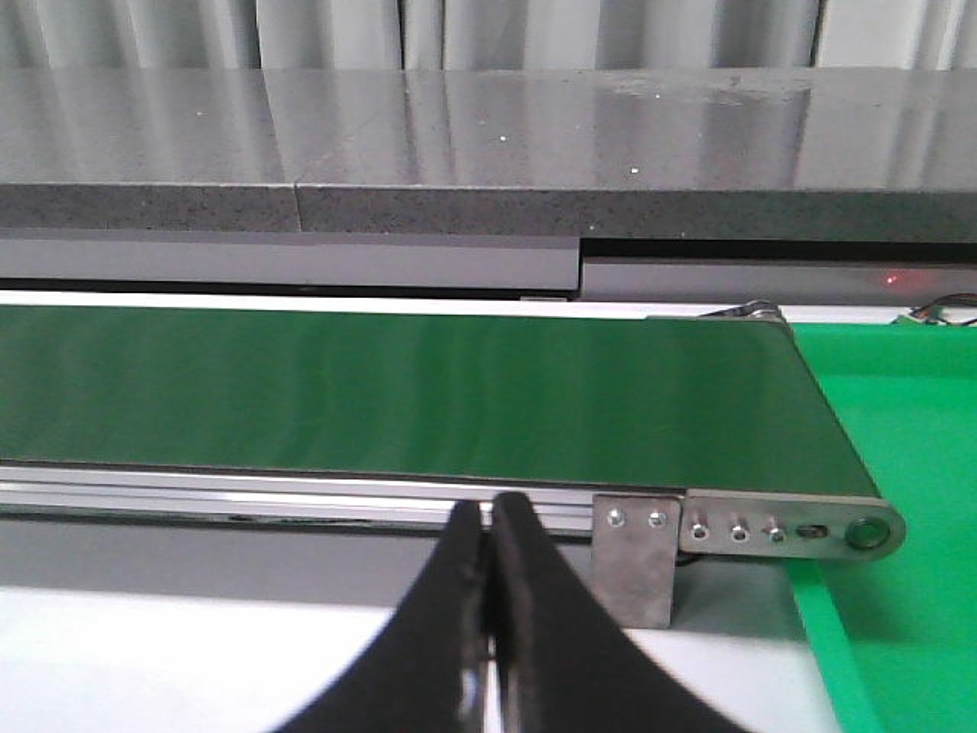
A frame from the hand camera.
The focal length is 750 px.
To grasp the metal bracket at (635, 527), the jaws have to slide right.
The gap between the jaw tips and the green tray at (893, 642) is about 27 cm.
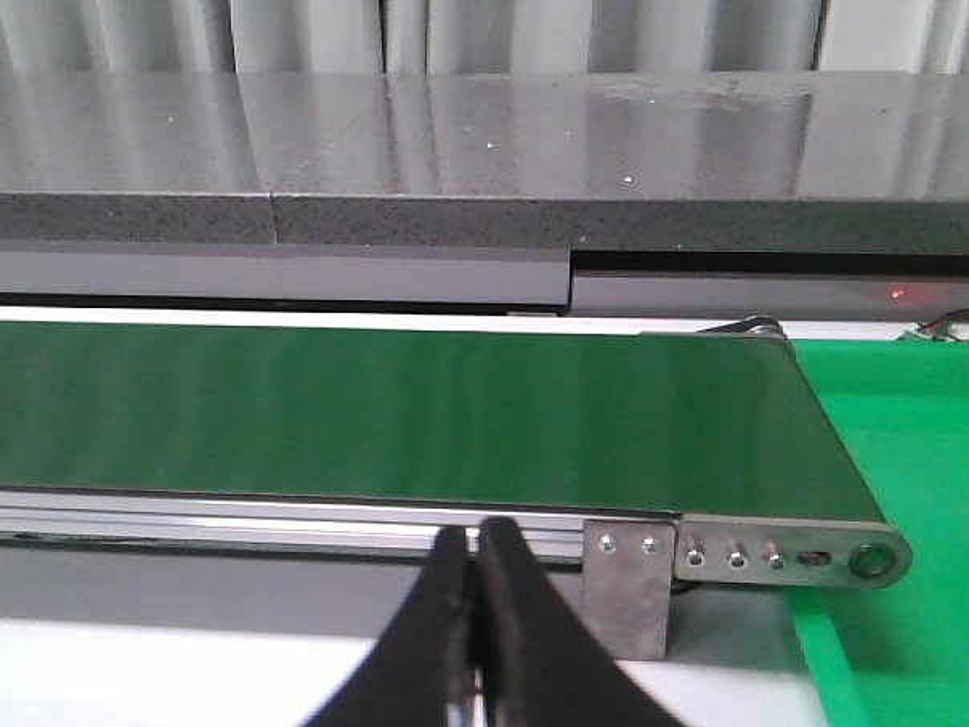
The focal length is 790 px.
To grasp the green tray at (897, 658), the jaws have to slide right.
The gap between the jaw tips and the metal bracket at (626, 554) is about 19 cm.
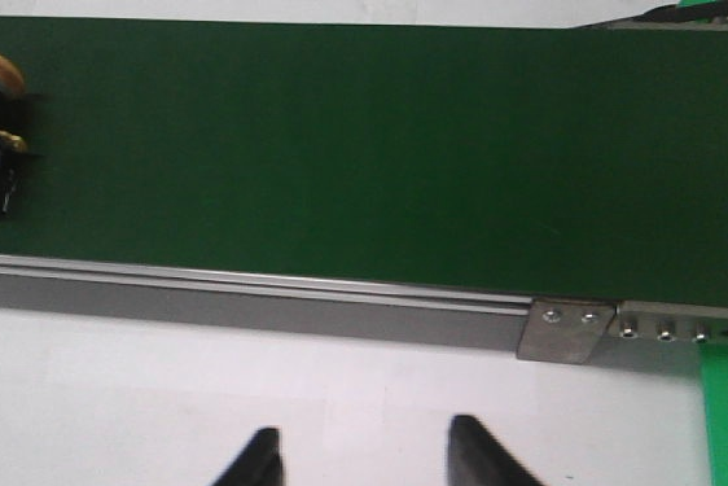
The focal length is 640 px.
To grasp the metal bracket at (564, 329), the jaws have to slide right.
